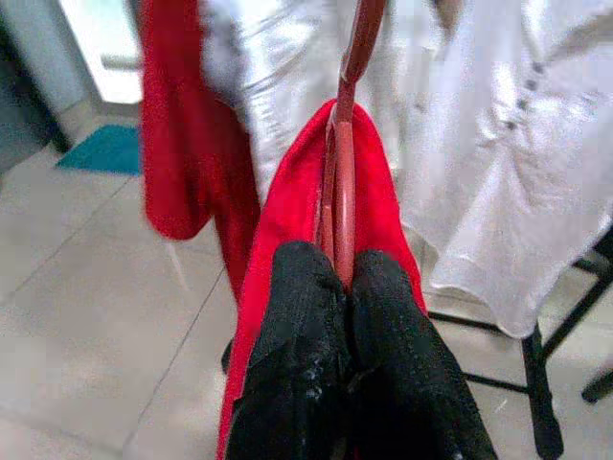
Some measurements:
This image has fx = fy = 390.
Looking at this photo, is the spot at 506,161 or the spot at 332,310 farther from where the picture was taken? I think the spot at 506,161.
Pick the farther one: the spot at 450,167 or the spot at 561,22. The spot at 450,167, it's more distant.
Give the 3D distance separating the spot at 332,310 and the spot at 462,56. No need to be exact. 22 inches
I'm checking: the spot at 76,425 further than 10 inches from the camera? yes
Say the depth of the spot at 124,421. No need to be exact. I'd estimate 33 inches.
